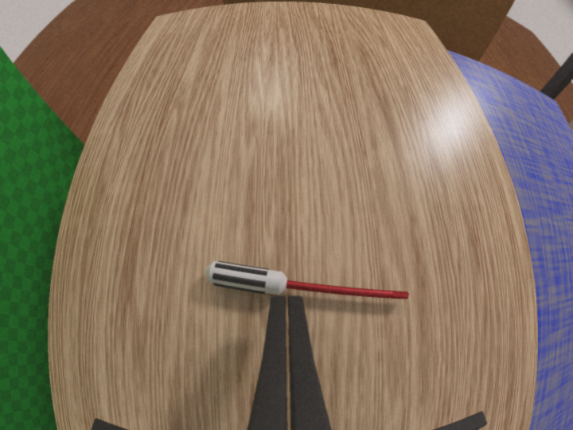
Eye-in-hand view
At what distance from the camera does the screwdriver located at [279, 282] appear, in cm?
12.3 cm

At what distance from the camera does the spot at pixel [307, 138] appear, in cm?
16.7 cm

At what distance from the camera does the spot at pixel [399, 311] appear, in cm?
12.9 cm

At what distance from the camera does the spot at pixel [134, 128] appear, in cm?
17.2 cm

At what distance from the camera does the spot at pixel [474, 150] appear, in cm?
17.0 cm

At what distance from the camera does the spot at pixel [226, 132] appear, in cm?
16.9 cm

